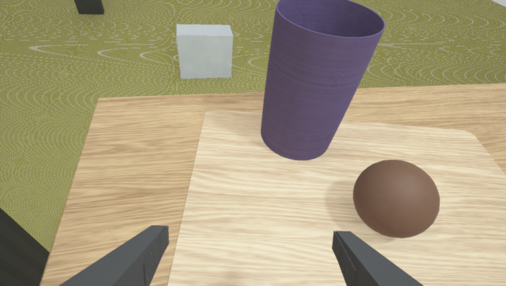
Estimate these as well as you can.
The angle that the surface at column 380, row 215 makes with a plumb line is 13°.
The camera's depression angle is 46°.
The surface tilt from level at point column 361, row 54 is 89°.
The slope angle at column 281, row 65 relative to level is 89°.
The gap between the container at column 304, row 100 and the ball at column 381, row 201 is 50 mm.
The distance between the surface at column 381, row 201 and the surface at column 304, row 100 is 104 mm.
